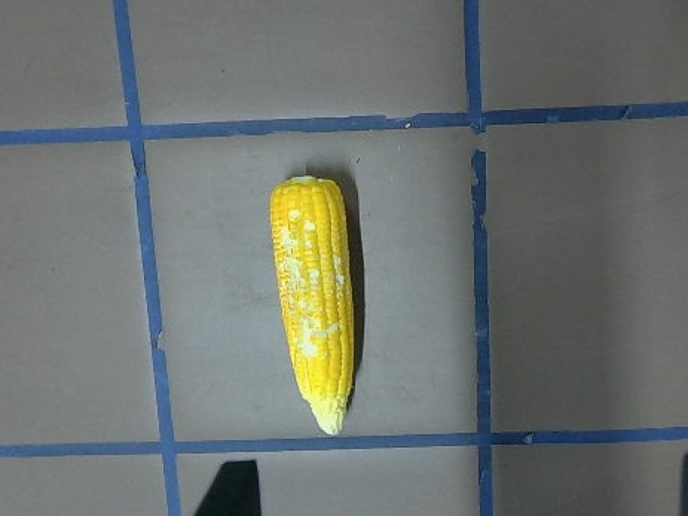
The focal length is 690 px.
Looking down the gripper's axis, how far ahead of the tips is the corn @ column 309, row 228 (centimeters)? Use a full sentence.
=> The corn @ column 309, row 228 lies ahead of the gripper tips, along the gripper axis, by 28.8 centimeters.
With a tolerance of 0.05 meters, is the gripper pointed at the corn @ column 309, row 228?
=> nope
